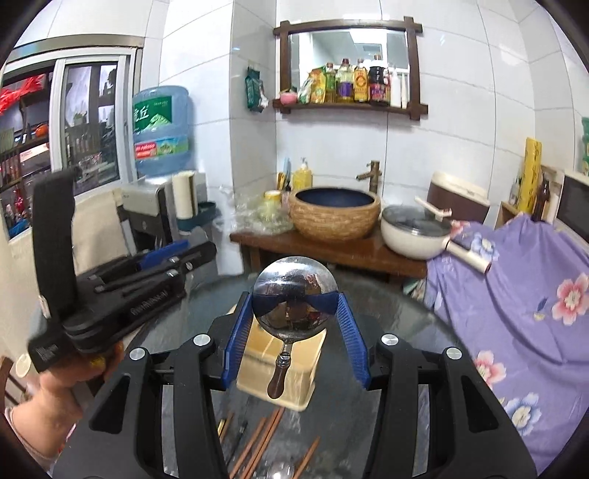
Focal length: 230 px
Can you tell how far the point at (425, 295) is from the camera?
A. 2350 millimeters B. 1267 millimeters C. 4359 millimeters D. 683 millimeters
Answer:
D.
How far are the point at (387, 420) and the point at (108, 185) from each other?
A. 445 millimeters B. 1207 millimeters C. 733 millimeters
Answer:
B.
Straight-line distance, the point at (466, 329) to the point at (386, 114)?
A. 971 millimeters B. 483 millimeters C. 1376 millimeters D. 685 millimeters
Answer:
A.
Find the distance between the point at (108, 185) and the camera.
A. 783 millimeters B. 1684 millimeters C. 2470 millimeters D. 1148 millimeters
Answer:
A.
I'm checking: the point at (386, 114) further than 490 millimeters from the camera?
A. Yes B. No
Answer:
A.
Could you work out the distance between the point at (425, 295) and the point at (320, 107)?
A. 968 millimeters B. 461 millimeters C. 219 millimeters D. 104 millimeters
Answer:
A.
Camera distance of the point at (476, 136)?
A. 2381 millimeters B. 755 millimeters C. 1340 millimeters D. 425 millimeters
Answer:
B.
